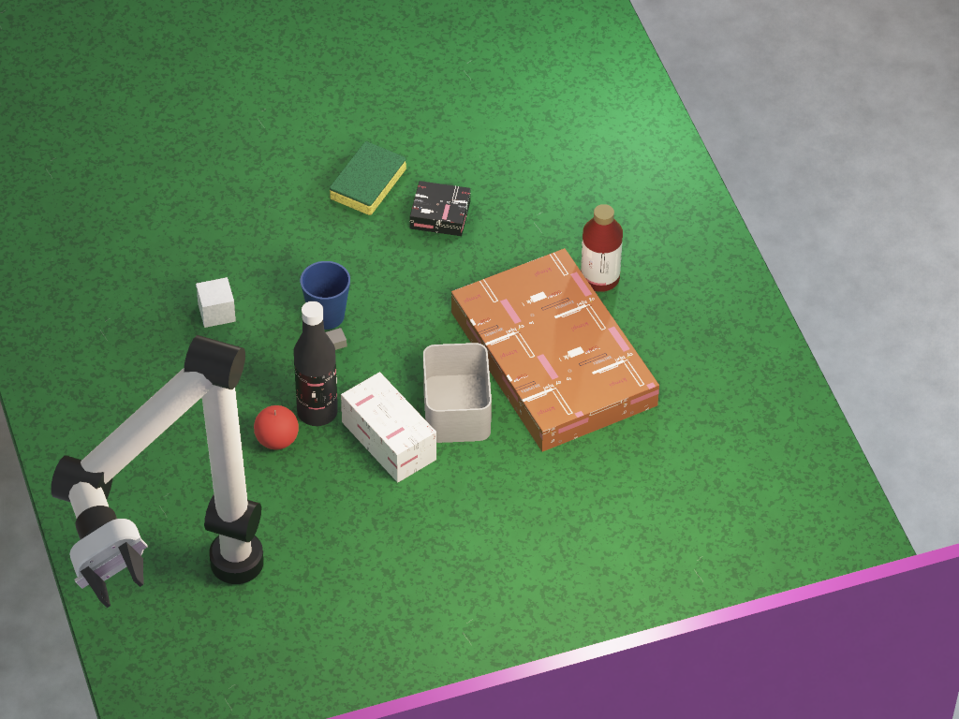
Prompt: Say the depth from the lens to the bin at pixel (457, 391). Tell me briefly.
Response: 4.66 m, roughly.

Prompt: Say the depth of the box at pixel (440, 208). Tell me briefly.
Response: 4.85 m, roughly.

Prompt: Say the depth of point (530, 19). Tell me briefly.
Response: 5.16 m, roughly.

